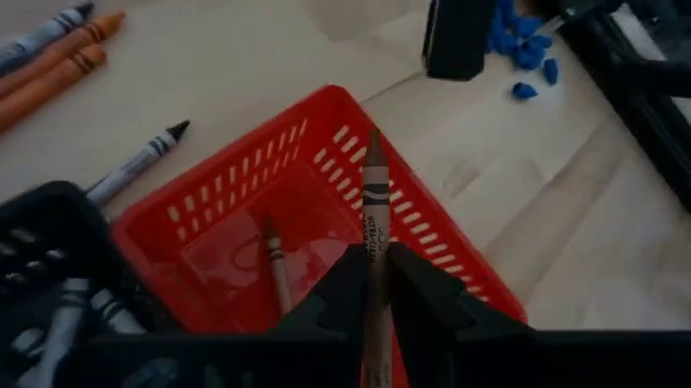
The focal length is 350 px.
(1) Quick one, camera's view: which side of the brown crayon at (97, 30) is closer to the gripper, right or left? Format: JSON
Solution: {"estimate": "right"}
(2) In a NumPy image array indexed as img[row, col] with row 0 at the top, is the row index of the grey crayon at (111, 183) larger than that of the brown crayon at (97, 30)? Format: JSON
Solution: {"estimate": "yes"}
